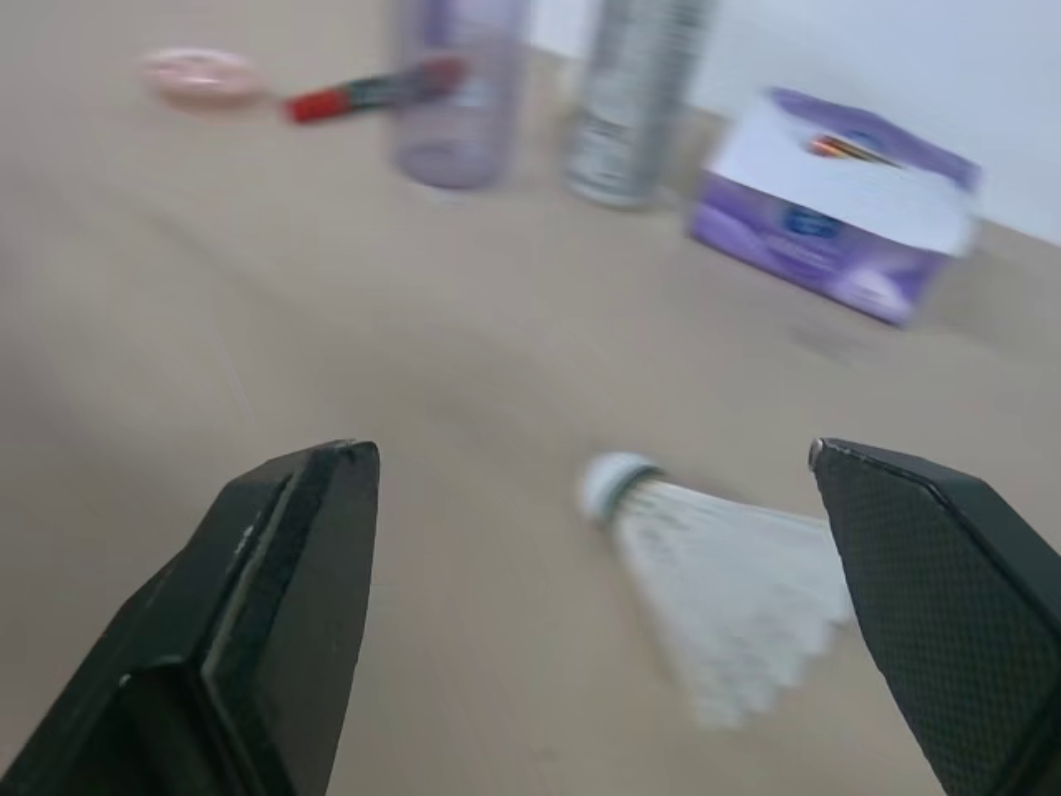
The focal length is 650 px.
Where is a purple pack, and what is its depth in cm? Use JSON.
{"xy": [859, 231], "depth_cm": 30.8}
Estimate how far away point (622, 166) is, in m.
0.360
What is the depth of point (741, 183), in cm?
32.2
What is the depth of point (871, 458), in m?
0.087
